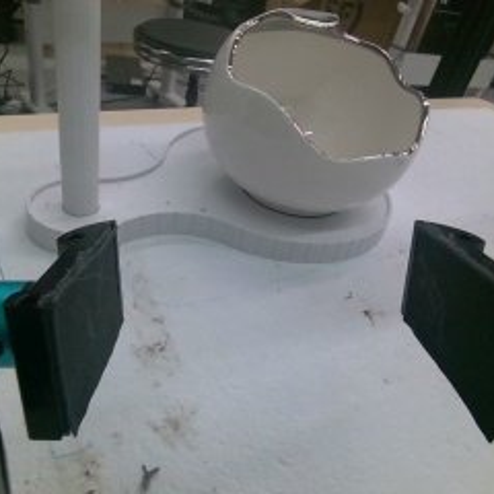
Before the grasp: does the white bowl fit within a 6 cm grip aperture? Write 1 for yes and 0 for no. 0
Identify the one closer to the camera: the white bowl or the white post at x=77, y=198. the white post
